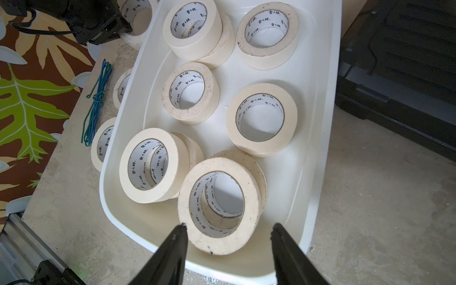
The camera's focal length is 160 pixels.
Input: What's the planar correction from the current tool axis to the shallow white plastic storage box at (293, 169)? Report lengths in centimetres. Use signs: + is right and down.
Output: (10.7, 6.5)
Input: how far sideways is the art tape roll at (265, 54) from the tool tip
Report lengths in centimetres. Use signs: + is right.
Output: 6.6
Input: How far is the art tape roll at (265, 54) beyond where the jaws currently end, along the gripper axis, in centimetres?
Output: 26.1
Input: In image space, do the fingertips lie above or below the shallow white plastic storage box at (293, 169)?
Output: below
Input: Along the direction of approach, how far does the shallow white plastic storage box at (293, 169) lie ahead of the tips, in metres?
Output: 0.153
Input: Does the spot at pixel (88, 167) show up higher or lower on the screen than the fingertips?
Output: higher
